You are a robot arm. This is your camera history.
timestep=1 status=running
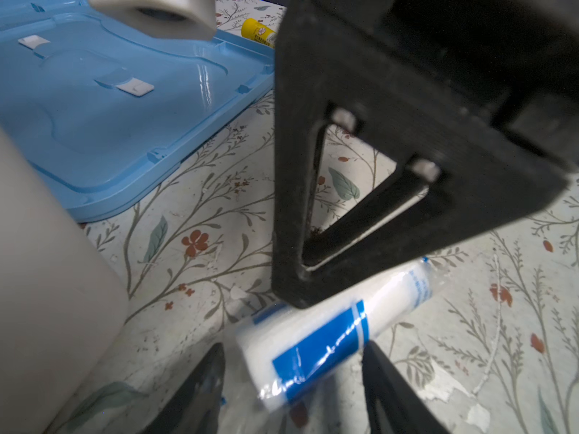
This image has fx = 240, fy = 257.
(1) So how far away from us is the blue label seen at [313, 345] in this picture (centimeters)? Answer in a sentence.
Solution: The depth of the blue label seen at [313, 345] is 8.9 centimetres.
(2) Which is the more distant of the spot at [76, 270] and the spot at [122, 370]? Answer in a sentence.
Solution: Checking the spot at [76, 270] against the spot at [122, 370], the farther from the camera turns out to be the spot at [122, 370].
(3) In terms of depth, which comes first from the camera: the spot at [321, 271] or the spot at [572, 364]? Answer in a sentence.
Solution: Between the spot at [321, 271] and the spot at [572, 364], the lens is nearest to the spot at [321, 271].
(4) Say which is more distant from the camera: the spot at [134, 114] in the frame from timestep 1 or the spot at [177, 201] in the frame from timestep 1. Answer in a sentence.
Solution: Between the spot at [134, 114] in the frame from timestep 1 and the spot at [177, 201] in the frame from timestep 1, the one lying at greater depth is the spot at [134, 114] in the frame from timestep 1.
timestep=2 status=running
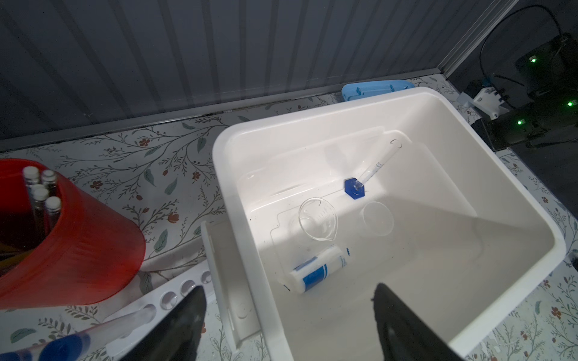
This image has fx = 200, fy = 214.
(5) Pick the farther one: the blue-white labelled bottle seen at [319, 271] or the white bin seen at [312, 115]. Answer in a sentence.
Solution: Between the blue-white labelled bottle seen at [319, 271] and the white bin seen at [312, 115], the one lying at greater depth is the blue-white labelled bottle.
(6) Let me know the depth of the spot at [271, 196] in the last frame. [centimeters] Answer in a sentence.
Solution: The scene depth at the spot at [271, 196] in the last frame is 34.7 centimetres.
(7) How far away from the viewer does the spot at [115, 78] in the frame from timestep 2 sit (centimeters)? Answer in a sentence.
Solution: The spot at [115, 78] in the frame from timestep 2 is at a depth of 33.3 centimetres.
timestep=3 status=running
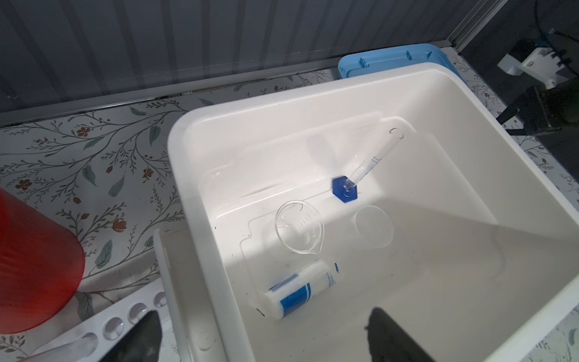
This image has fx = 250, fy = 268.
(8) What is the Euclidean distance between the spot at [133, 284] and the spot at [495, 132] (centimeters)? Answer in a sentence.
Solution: A straight line from the spot at [133, 284] to the spot at [495, 132] would be 42.2 centimetres long.
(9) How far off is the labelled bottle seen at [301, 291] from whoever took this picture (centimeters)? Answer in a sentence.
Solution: Along the camera's viewing axis, the labelled bottle seen at [301, 291] is 29.0 centimetres out.
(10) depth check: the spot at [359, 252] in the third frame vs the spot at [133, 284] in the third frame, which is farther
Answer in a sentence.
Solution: Of the spot at [359, 252] in the third frame and the spot at [133, 284] in the third frame, the one sitting further away is the spot at [359, 252] in the third frame.
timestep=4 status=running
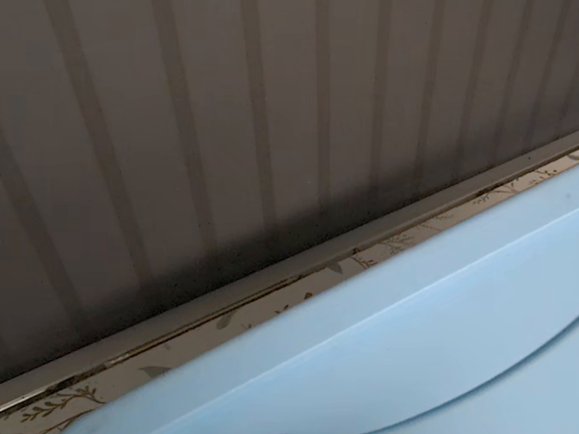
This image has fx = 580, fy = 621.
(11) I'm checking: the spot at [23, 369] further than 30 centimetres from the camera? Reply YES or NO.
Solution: YES
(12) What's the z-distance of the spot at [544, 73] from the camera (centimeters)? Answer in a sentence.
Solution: Measured from the camera, the spot at [544, 73] is 61.9 centimetres away.
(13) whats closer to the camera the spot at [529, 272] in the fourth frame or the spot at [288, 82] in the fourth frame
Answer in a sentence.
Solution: Weighing the spot at [529, 272] in the fourth frame against the spot at [288, 82] in the fourth frame for camera distance, the nearer is the spot at [529, 272] in the fourth frame.
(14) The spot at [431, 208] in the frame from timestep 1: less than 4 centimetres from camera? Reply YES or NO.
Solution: NO
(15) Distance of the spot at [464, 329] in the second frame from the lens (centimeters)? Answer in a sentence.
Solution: The spot at [464, 329] in the second frame has a depth from the camera of 16.0 centimetres.
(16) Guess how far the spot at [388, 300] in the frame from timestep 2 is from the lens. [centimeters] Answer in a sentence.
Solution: Looking through the camera, the spot at [388, 300] in the frame from timestep 2 is about 8.2 centimetres away.
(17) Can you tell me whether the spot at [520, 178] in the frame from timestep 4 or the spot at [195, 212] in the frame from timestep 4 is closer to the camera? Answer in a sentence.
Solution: Of the spot at [520, 178] in the frame from timestep 4 and the spot at [195, 212] in the frame from timestep 4, the lower depth value goes to the spot at [195, 212] in the frame from timestep 4.
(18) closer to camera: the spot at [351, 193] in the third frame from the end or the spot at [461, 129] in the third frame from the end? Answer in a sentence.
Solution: Of the spot at [461, 129] in the third frame from the end and the spot at [351, 193] in the third frame from the end, the one nearer the lens is the spot at [461, 129] in the third frame from the end.
